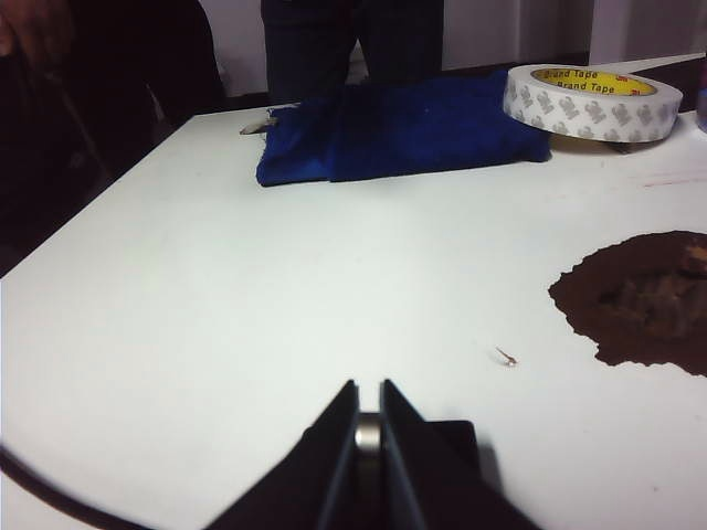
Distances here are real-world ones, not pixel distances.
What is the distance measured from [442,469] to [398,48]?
3.652ft

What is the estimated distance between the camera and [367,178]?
13.46 inches

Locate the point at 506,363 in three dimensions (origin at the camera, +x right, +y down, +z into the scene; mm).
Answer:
(55, 37, 188)

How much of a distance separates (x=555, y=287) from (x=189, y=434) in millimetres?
160

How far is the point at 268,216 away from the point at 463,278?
0.140 metres

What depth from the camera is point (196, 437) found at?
17.6cm

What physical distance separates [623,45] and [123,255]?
188.3 cm

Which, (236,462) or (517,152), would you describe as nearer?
(236,462)

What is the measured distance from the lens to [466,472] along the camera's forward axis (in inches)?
2.52

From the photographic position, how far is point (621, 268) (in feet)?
0.745

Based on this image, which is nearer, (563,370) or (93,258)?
(563,370)

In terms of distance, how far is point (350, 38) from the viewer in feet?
3.719

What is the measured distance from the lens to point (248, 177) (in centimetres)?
38.2

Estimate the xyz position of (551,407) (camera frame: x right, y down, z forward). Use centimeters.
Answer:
(6.5, 4.9, 17.0)

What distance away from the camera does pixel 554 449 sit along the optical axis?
158 millimetres

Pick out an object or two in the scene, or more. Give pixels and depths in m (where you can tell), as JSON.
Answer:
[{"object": "tape roll", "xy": [591, 102], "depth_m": 0.300}, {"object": "blue cloth", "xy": [409, 133], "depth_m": 0.361}, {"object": "drive", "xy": [367, 434], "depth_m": 0.087}, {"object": "box", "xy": [453, 443]}]

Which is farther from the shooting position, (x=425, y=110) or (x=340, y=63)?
(x=340, y=63)

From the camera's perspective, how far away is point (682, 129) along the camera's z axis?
0.338 m
